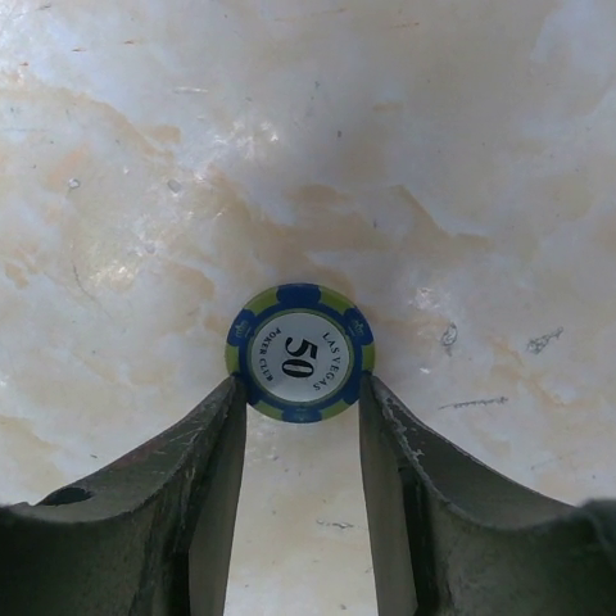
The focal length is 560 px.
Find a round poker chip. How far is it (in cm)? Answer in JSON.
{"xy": [299, 339], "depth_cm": 14.4}
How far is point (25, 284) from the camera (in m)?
0.14
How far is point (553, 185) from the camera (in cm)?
13.4
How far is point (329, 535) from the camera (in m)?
0.17
